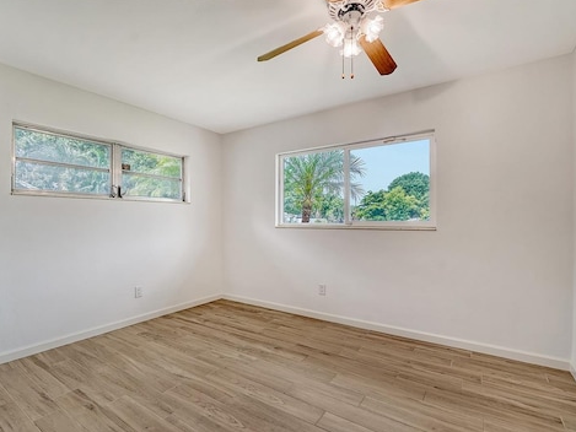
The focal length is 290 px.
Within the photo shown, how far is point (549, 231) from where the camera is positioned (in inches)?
94.6

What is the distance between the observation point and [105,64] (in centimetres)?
235

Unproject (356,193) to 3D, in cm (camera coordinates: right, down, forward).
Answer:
(77, -26, 334)

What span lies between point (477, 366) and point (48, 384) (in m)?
3.22

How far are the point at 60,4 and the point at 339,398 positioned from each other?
3.03 metres

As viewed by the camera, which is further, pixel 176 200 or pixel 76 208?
pixel 176 200

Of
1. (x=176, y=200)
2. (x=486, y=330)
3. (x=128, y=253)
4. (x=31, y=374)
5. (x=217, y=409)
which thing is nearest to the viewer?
(x=217, y=409)

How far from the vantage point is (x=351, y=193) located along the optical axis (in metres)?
3.38

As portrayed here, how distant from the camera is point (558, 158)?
238 cm

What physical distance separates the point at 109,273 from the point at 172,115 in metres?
2.00

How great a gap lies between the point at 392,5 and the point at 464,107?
1.66 metres

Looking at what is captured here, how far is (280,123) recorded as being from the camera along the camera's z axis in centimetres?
383

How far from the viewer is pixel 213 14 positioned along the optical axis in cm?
182

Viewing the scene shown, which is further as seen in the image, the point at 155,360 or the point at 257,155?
the point at 257,155

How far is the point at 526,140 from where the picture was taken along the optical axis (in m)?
2.49

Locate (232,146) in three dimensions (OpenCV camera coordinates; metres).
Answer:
(-0.83, -1.03, 4.25)

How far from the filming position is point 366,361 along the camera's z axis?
244 centimetres

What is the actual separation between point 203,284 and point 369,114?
120 inches

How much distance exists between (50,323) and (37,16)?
2464 mm

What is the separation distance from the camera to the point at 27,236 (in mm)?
2422

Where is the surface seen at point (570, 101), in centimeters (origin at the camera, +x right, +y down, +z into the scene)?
(217, -89, 235)

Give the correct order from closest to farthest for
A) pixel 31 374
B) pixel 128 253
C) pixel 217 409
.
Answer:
pixel 217 409 < pixel 31 374 < pixel 128 253
